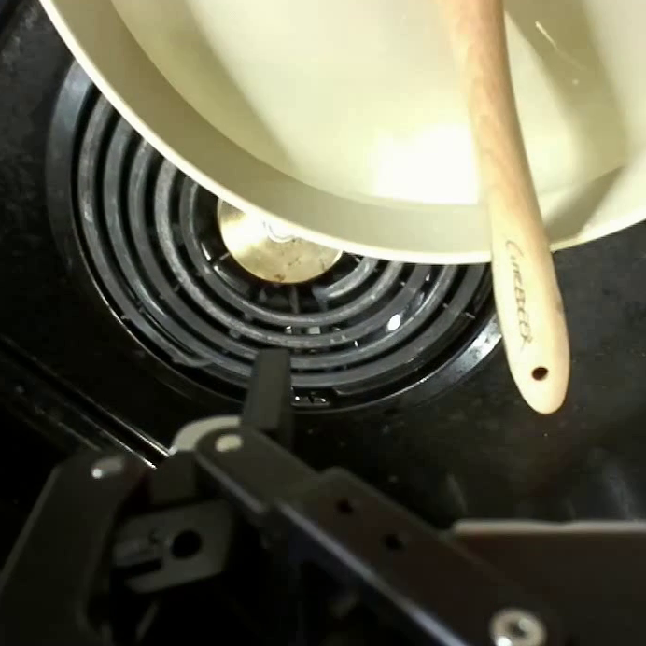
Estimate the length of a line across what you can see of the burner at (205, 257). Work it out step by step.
Real span ≈ 21.9 cm
Edge pixels: (49, 181), (456, 381)
Apparent span = √((456 − 49)² + (381 − 181)²) = 453 px
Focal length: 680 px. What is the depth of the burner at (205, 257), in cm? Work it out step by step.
Distance = focal length × real span / apparent span = 680 × 21.9 / 453 = 32.9 cm
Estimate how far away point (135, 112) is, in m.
0.239
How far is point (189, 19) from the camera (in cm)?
26.4
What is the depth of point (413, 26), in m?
0.263
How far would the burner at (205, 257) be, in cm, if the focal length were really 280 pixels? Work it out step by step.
Distance = focal length × real span / apparent span = 280 × 21.9 / 453 = 13.5 cm
